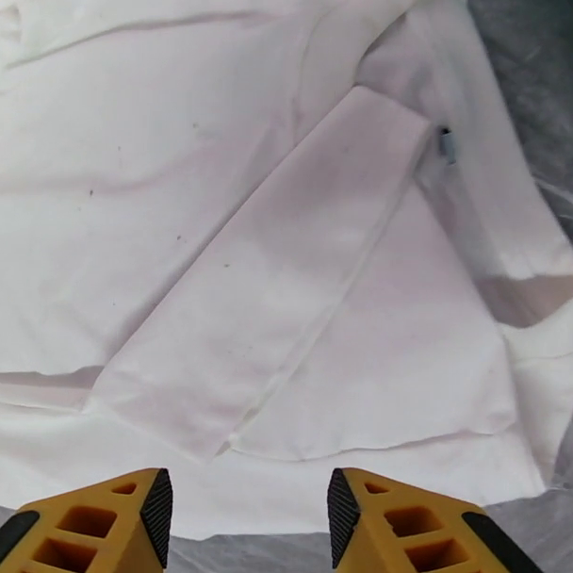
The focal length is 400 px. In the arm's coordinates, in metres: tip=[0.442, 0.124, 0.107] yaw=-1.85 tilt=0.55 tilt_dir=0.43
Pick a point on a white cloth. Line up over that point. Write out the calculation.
White cloth: at (369, 311)
Going straight down, the gripper lands at: (329, 383)
Gap right in the picture ≈ 0.017 m
Gap up in the picture ≈ 0.034 m
Picture right, in the arm's axes = (cos(yaw), sin(yaw)) = (cos(-1.85), sin(-1.85)) = (-0.276, -0.961)
Picture up, in the arm's axes = (-sin(yaw), cos(yaw)) = (0.961, -0.276)
Move = gap right × picture right + gap up × picture up = 0.017 × (-0.276, -0.961) + 0.034 × (0.961, -0.276) = (0.028, -0.026) m
Goal = tip + move = (0.442, 0.124) + (0.028, -0.026) = (0.470, 0.098) m
Distance to move = √(0.028² + (-0.026)²) = 0.038 m
Lined up before moving (within 0.02 m)? 0.038 ≥ 0.02, so no
